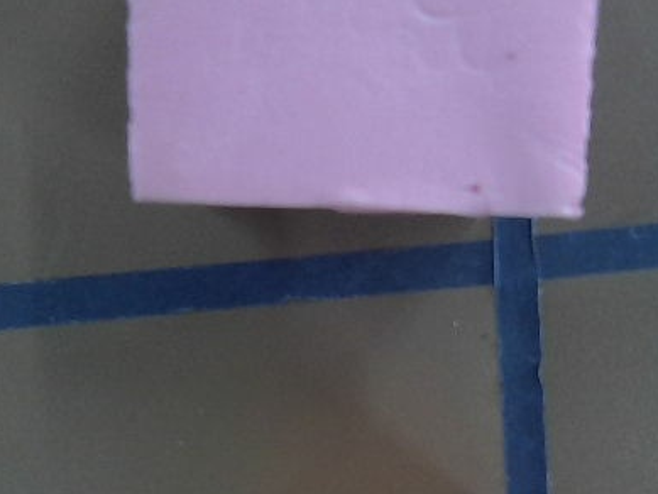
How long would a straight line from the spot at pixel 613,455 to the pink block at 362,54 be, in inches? Approx. 5 in
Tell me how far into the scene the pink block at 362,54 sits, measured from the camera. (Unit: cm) Approx. 11 cm
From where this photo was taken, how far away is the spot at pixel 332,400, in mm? Approx. 169 mm
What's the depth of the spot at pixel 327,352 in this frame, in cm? Approx. 17 cm
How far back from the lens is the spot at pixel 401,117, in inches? Approx. 4 in
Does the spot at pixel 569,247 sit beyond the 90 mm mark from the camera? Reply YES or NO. YES
